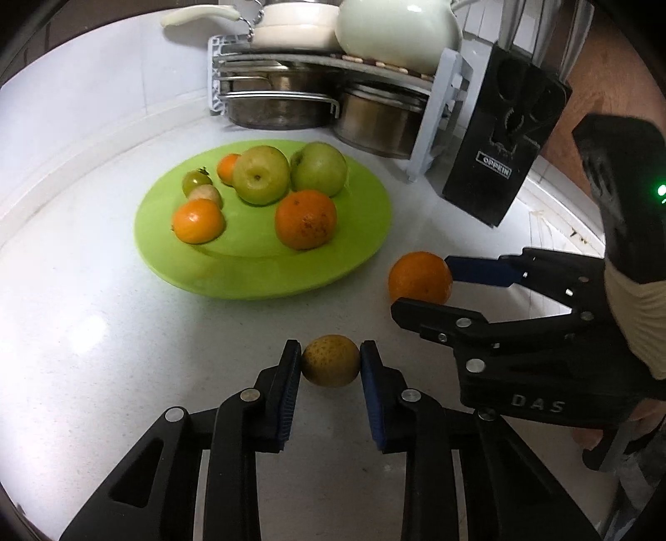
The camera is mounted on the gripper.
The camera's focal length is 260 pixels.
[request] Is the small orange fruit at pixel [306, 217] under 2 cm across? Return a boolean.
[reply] False
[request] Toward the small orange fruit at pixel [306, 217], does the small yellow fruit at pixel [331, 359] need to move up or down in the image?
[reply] Up
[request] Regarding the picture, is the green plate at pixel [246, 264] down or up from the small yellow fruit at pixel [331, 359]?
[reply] Up
